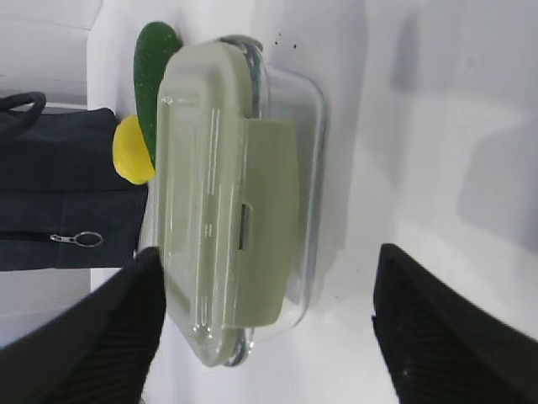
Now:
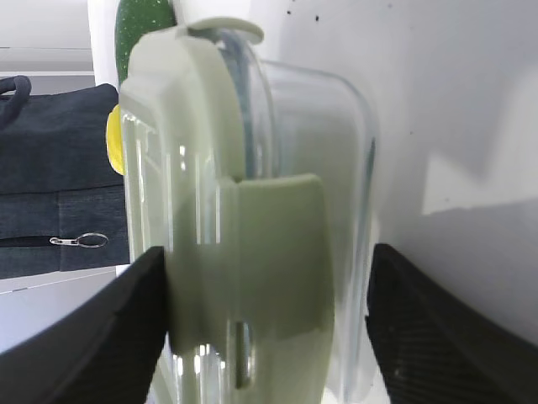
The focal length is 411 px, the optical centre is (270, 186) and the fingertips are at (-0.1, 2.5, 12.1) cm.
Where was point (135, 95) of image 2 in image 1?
[176, 84]
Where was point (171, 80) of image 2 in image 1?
[211, 67]
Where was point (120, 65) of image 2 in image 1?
[137, 83]
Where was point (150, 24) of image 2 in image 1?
[162, 54]
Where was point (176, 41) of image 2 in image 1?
[215, 44]
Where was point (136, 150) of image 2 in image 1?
[169, 127]
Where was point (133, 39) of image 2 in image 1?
[149, 63]
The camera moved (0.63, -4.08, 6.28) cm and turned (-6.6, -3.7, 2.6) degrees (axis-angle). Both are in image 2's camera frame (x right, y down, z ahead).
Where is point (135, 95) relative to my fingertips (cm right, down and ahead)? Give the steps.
Same point in image 1: (176, 84)
Lens distortion: small
With the camera's turn undone = (176, 84) rotated by (6.6, 3.7, -2.6) degrees = (195, 38)
Disparity in x = 195 − 135 = 60 px
Pixels from centre = 195 − 270 = -75 px
Depth = (focal length × move right − pixels from centre × move ahead) ÷ disparity = (411 × 0.63 − (-75) × 6.28) ÷ 60 = (258.93 − (-471)) ÷ 60 = 729.93 ÷ 60 = 12.2 cm
Right of the camera = (x − centre x) × depth ÷ focal length = (135 − 270) × 12.2 ÷ 411 = -4.0 cm
Down from the camera = (y − centre y) × depth ÷ focal length = (95 − 186) × 12.2 ÷ 411 = -2.7 cm
From the fingertips = (right, down, depth) − fingertips = (-4.0, -2.7, 12.2) − (-0.1, 2.5, 12.1) = (-3.9, -5.2, 0.1) cm
Between the fingers? no
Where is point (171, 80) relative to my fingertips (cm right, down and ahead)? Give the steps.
Same point in image 1: (211, 67)
Lens distortion: small
With the camera's turn undone = (211, 67) rotated by (6.6, 3.7, -2.6) degrees = (229, 17)
Disparity in y = 17 − 80 = -63 px
Pixels from centre = 17 − 186 = -169 px
Depth = (focal length × move down − pixels from centre × move ahead) ÷ disparity = (411 × (-4.08) − (-169) × 6.28) ÷ (-63) = (-1676.88 − (-1061.32)) ÷ (-63) = -615.56 ÷ (-63) = 9.8 cm
Right of the camera = (x − centre x) × depth ÷ focal length = (171 − 270) × 9.8 ÷ 411 = -2.4 cm
Down from the camera = (y − centre y) × depth ÷ focal length = (80 − 186) × 9.8 ÷ 411 = -2.5 cm
From the fingertips = (right, down, depth) − fingertips = (-2.4, -2.5, 9.8) − (-0.1, 2.5, 12.1) = (-2.3, -5.0, -2.3) cm
Between the fingers? no
